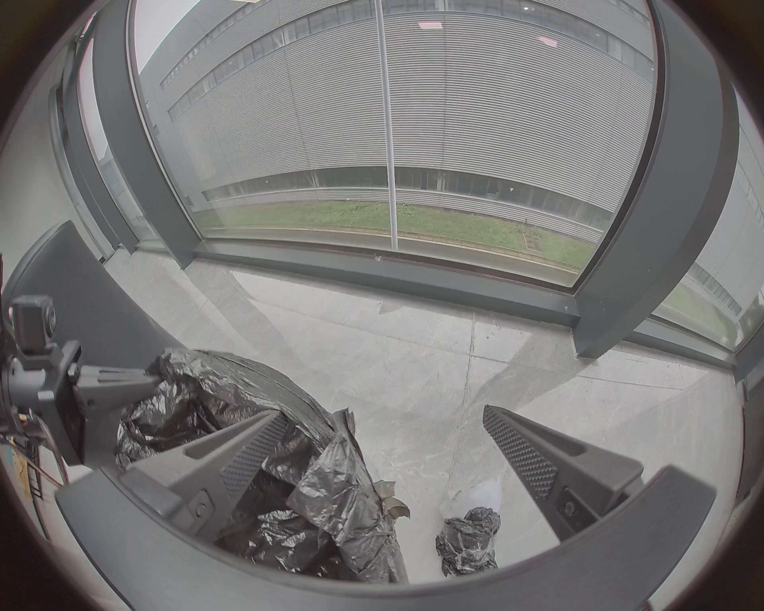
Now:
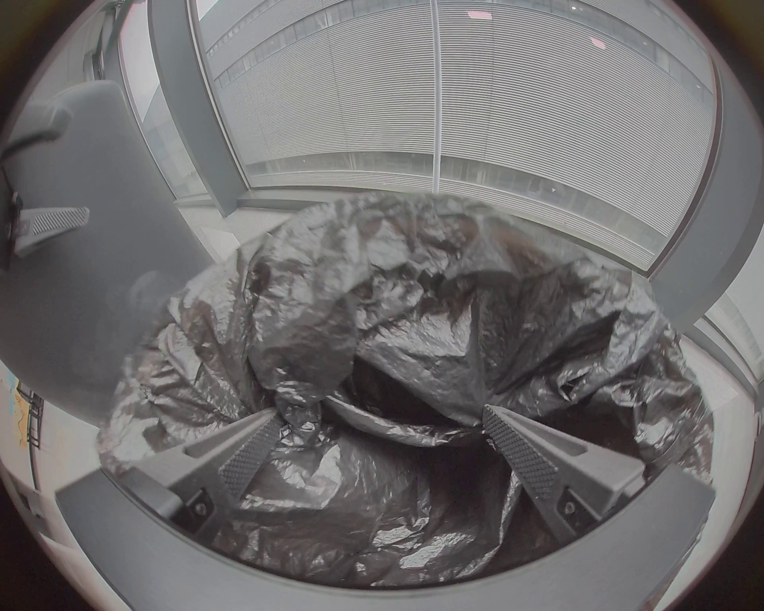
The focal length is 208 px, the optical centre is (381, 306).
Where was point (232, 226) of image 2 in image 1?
[190, 279]
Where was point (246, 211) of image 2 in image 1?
[201, 263]
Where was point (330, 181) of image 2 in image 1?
[267, 236]
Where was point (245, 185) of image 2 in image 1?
[197, 235]
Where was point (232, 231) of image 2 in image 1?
[189, 285]
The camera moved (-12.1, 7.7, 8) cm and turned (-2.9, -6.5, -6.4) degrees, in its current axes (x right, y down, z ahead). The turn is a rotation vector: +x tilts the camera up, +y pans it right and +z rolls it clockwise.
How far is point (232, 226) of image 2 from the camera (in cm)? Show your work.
Match in image 1: (190, 279)
Lens distortion: too large to triangulate
Depth by eye ≈ 65.9 cm
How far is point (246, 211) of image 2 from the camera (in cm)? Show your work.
Match in image 1: (201, 263)
Lens distortion: too large to triangulate
Depth by eye ≈ 70.8 cm
